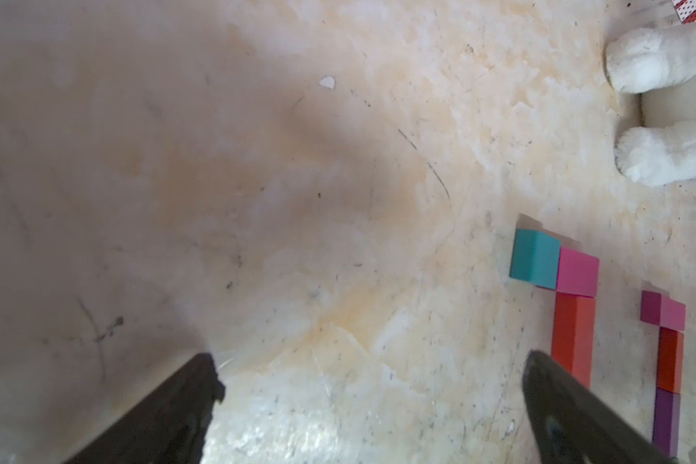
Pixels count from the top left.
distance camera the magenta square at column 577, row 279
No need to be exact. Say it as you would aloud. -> Two hundred twenty-three millimetres.
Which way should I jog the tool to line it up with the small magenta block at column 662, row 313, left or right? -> Right.
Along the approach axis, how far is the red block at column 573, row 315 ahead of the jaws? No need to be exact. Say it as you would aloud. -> Ninety-nine millimetres.
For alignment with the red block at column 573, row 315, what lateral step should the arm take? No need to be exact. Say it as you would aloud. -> Right one hundred forty-five millimetres.
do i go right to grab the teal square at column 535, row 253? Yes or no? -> Yes.
